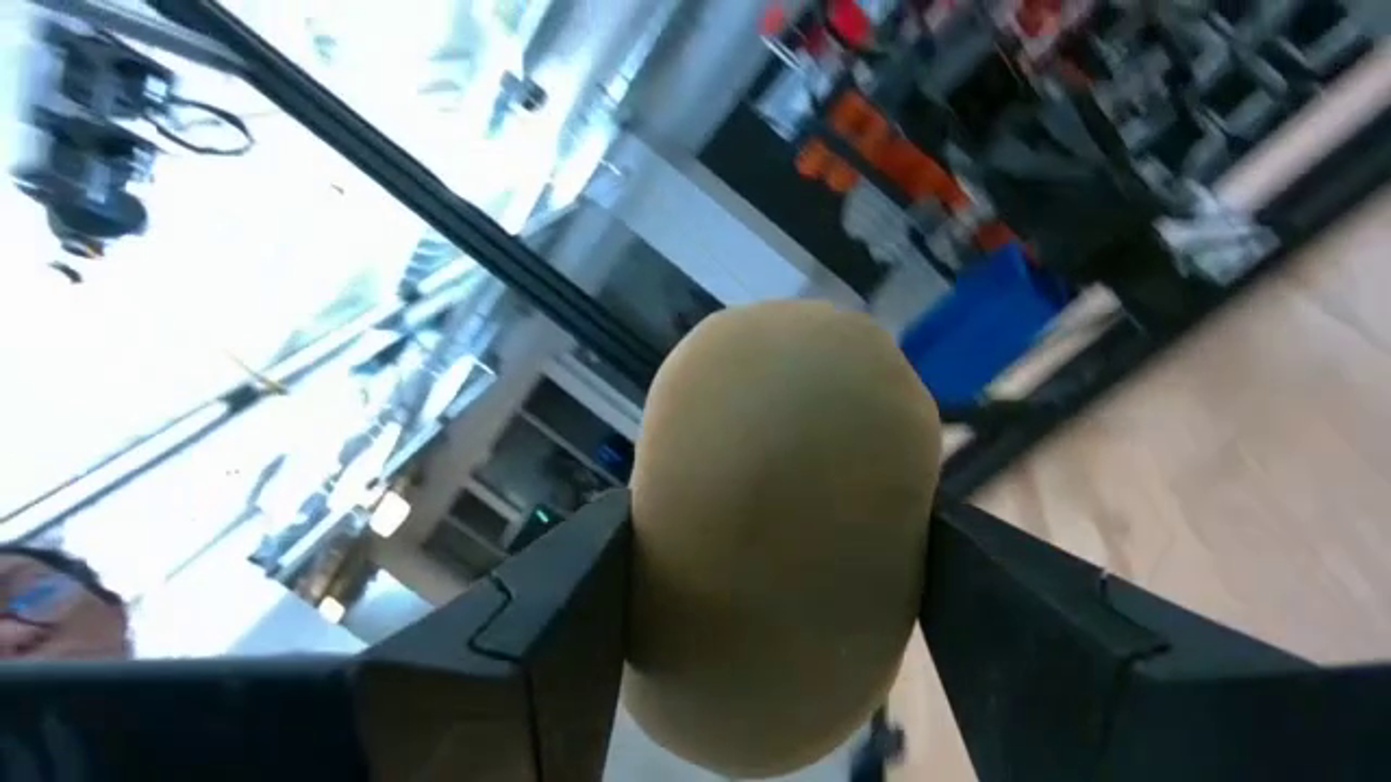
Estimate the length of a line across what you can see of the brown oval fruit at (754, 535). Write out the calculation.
Physical span ≈ 3.7 cm
Edge pixels: (636, 520), (922, 558)
Span in the image = √((922 - 636)² + (558 - 520)²) = 289 px
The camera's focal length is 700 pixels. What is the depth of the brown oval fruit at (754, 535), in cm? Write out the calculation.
Depth = focal length · physical span / span in the image = 700 · 3.7 / 289 = 9.0 cm
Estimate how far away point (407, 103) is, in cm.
421.3
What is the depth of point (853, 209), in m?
2.780
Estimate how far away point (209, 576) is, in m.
4.189
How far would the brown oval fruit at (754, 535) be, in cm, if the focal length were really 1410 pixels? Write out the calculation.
Depth = focal length · physical span / span in the image = 1410 · 3.7 / 289 = 18.1 cm
